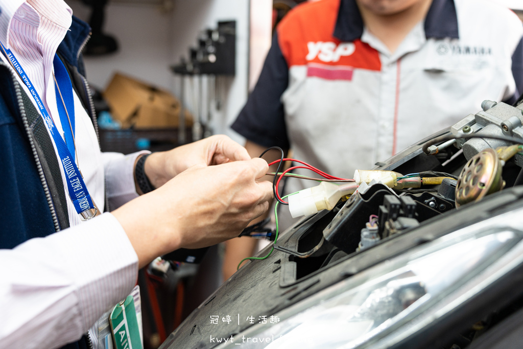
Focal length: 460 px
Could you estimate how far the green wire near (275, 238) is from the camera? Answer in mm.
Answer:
404 millimetres
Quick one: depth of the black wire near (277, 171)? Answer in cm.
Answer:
39.2 centimetres
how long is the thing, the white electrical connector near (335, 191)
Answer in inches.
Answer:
3.7 inches
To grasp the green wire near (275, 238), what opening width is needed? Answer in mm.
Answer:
2 millimetres
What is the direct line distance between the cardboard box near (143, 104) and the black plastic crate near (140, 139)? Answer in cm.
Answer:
10.0 centimetres
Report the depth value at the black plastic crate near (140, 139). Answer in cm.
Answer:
126.4 centimetres
